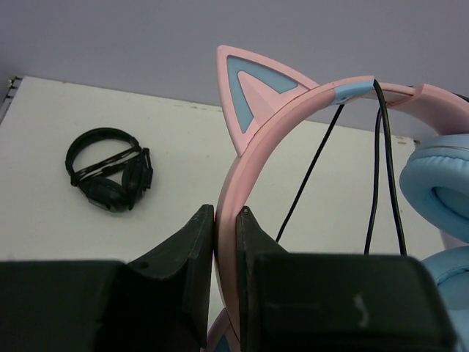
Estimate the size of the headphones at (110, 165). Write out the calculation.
Physical size ≈ 16.7 cm
Endpoints: (85, 196), (134, 138)
Size in pixels = sqrt((134 - 85)^2 + (196 - 138)^2) = 76 px
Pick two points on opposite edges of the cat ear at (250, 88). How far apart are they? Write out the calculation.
Physical size ≈ 4.2 cm
Endpoints: (217, 52), (273, 114)
Size in pixels = sqrt((273 - 217)^2 + (114 - 52)^2) = 84 px
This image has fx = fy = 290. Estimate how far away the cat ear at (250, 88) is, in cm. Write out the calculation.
Depth = focal length * physical size / size in pixels = 290 * 4.2 / 84 = 14.5 cm
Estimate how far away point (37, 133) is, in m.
0.63
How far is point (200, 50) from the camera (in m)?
0.62
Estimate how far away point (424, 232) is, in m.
0.75
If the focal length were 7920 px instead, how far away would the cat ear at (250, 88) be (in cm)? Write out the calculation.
Depth = focal length * physical size / size in pixels = 7920 * 4.2 / 84 = 396.0 cm
